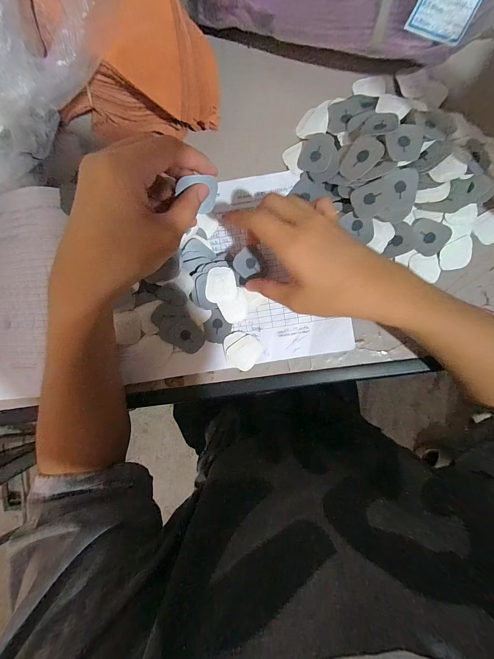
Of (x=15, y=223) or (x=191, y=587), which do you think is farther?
(x=15, y=223)

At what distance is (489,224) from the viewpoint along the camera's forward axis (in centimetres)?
29.5

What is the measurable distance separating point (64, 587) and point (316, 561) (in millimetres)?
193

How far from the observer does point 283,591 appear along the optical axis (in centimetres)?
19.8

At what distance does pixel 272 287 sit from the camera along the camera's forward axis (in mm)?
254

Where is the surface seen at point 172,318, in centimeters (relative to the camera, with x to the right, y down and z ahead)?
(-8.3, -1.2, 28.9)

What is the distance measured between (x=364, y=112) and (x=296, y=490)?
1.385 feet

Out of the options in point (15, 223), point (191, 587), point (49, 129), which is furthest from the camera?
point (15, 223)

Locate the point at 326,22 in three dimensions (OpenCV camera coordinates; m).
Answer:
(0.072, -0.280, 0.237)

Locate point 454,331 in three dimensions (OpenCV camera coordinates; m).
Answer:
(0.187, 0.002, 0.234)

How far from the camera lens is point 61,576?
0.199 metres

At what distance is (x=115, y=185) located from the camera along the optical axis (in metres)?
0.173

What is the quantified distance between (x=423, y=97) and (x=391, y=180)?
0.387 ft

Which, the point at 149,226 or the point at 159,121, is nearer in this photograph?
the point at 149,226

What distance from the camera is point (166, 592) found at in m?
0.203

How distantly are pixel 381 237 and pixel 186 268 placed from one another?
212mm

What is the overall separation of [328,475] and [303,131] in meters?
0.407

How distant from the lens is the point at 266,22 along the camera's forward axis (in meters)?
0.248

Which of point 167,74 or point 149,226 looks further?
point 167,74

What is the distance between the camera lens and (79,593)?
0.194 metres

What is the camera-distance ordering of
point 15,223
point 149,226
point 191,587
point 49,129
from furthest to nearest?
1. point 15,223
2. point 49,129
3. point 191,587
4. point 149,226

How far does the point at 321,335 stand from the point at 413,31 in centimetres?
27.9

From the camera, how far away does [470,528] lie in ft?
0.749
